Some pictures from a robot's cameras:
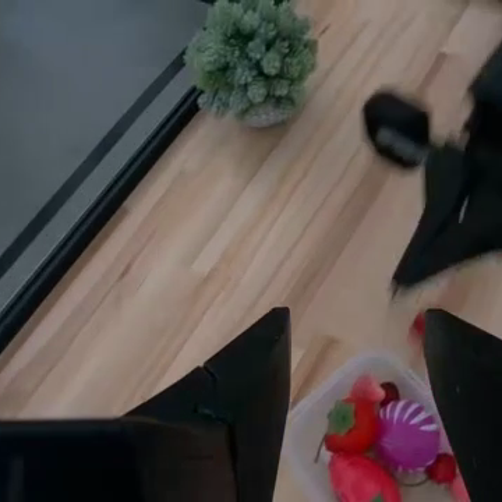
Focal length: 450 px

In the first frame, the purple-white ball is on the right.
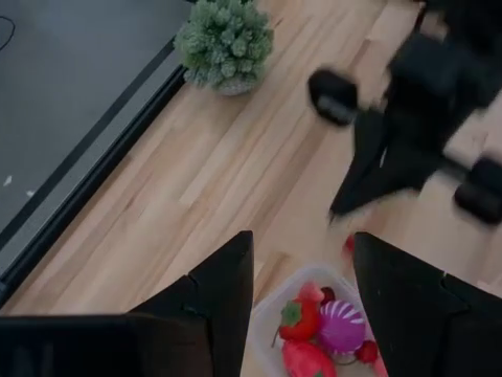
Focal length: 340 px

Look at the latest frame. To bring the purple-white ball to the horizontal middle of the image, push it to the left.
